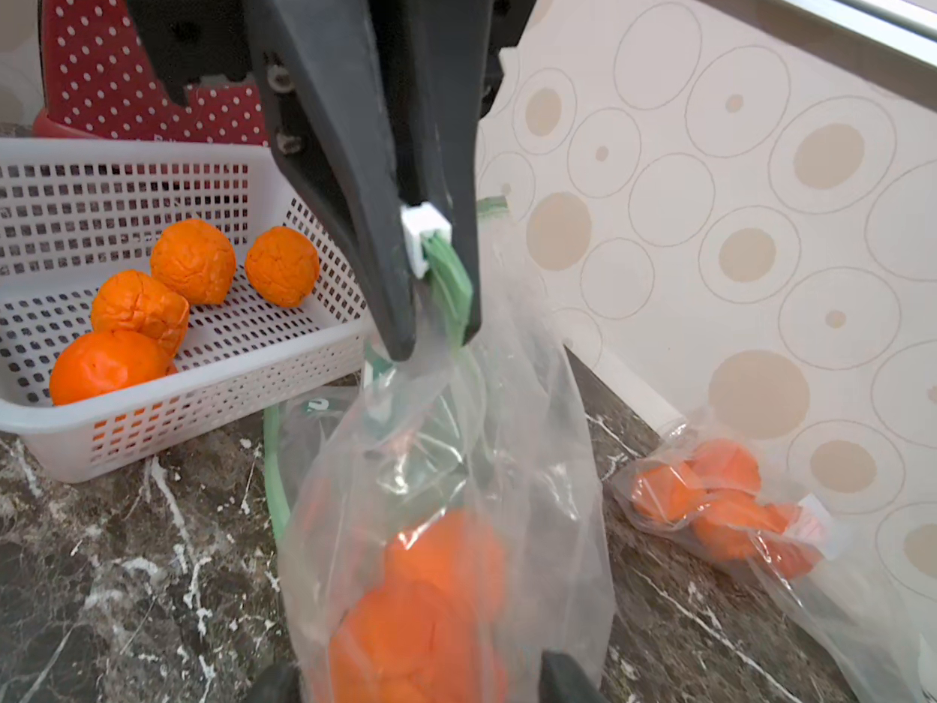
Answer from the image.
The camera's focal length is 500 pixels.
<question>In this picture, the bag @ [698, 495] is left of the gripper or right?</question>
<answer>Right.</answer>
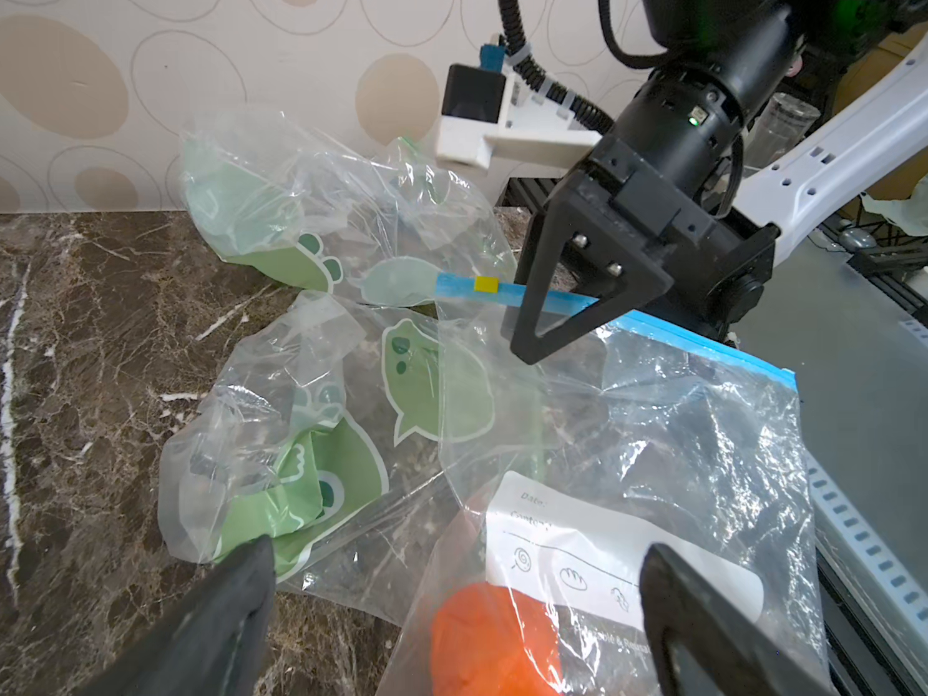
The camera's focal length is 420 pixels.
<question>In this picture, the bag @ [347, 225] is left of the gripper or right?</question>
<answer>Left.</answer>
